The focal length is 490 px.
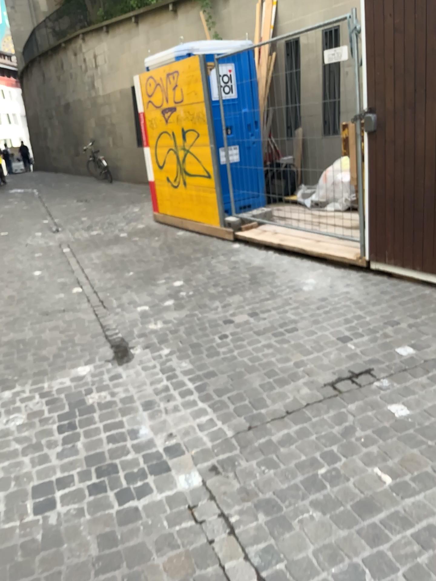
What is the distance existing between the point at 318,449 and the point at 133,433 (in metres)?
0.92

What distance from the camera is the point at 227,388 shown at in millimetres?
2807

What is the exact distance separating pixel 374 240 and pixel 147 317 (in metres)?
2.02

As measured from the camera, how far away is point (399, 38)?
346 centimetres

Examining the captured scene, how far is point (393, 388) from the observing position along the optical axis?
2.58 meters

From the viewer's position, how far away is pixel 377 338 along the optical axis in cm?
312

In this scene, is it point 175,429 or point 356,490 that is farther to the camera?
point 175,429

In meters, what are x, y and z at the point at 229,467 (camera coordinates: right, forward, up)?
(0.06, 2.18, -0.82)

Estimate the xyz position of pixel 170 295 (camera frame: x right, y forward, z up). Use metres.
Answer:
(-0.42, 4.34, -0.10)

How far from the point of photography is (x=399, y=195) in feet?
12.4

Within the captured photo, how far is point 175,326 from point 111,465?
1528 mm

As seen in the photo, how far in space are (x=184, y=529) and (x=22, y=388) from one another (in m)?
1.57

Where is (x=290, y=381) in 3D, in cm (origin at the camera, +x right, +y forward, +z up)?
(42, 279, -56)

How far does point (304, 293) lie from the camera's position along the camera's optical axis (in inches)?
158

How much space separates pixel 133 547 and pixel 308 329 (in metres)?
1.94

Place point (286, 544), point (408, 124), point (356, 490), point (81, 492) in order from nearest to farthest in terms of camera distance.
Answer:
point (286, 544), point (356, 490), point (81, 492), point (408, 124)

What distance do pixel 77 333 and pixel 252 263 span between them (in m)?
1.92

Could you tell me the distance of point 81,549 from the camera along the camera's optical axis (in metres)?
1.82

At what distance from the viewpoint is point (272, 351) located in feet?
10.3

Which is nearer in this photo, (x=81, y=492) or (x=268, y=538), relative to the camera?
(x=268, y=538)

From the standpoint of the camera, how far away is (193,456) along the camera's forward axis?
89.9 inches

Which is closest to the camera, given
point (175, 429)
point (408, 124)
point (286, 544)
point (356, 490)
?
point (286, 544)
